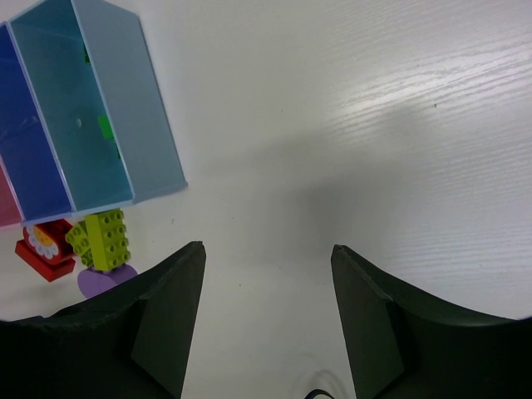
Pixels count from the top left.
Input: Which of the image's two halves, left or right, should you print if you want the part of the blue-violet bin at (33, 141) out of the print?
Output: right
Input: In a left-to-right scan of the image, is the light blue end bin at (142, 109) met after or before the midpoint?
Output: before
